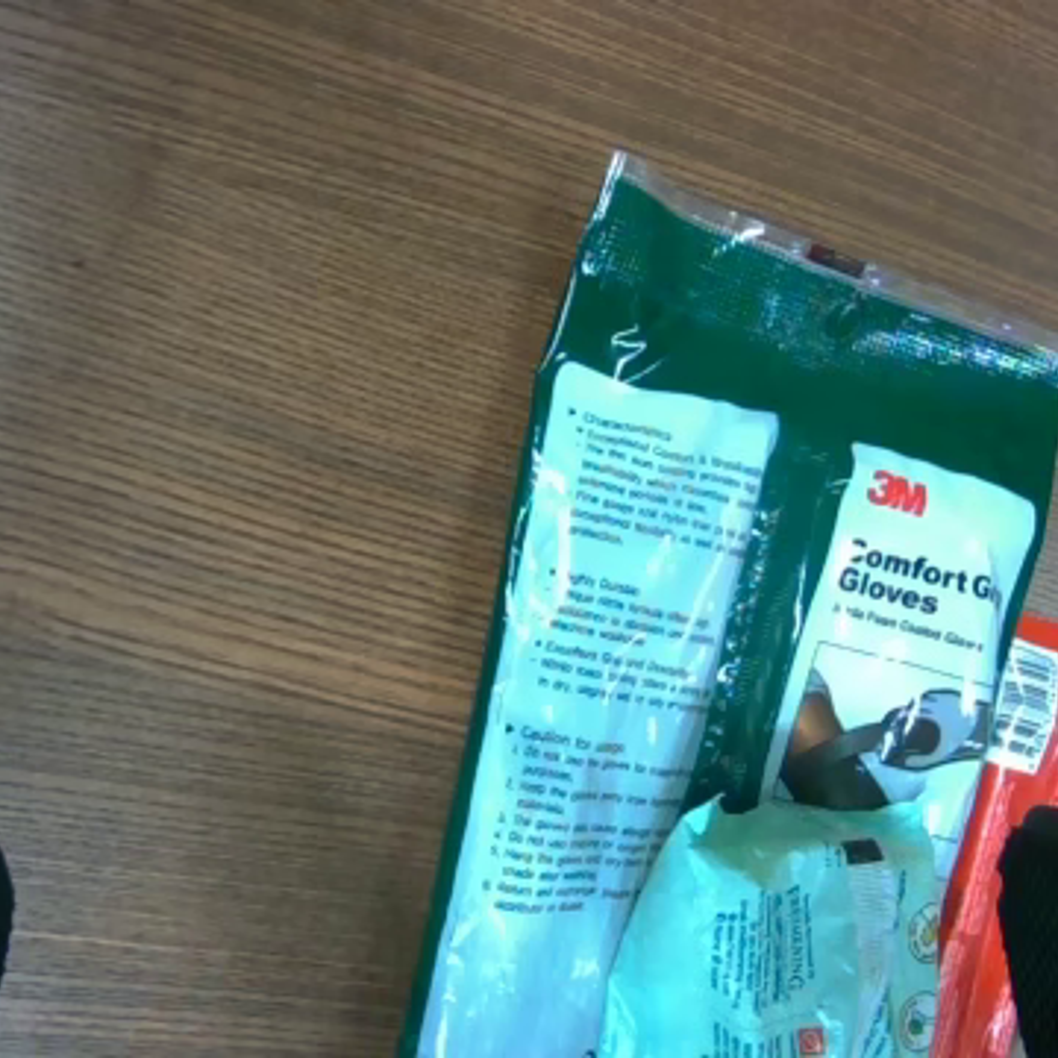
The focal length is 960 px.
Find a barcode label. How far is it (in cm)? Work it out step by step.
Position in the image: (1030, 677)
Opposite edges: (1014, 767), (1038, 649)
Span in pixels = sqrt((1038 - 1014)**2 + (767 - 649)**2) = 120 px
Physical span ~ 3.0 cm
Depth = focal length * physical span / span in pixels = 960 * 3.0 / 120 = 24.0 cm
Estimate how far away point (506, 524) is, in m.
0.211
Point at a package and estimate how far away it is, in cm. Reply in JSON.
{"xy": [794, 430], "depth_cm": 21.2}
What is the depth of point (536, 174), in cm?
21.1
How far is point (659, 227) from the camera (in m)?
0.210
